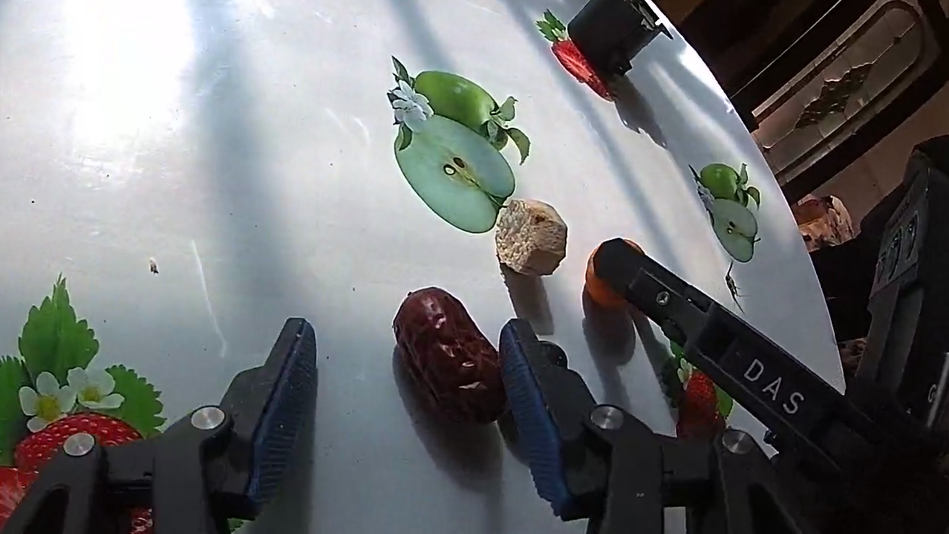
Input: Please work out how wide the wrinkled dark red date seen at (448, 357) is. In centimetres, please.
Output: Approx. 2.3 cm.
